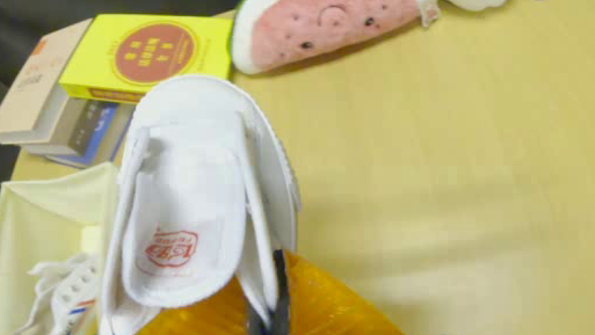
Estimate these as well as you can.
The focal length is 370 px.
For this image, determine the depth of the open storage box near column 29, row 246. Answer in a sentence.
It's 34.6 cm away.
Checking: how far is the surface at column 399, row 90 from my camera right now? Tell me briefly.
Approximately 45.6 cm.
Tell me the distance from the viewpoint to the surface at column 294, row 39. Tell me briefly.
Roughly 46.1 cm from the viewpoint.
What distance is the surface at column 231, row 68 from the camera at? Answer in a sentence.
It's 52.8 cm away.
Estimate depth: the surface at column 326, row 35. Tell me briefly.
45.9 cm.
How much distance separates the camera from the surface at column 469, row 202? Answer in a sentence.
It's roughly 35.6 cm from the lens.
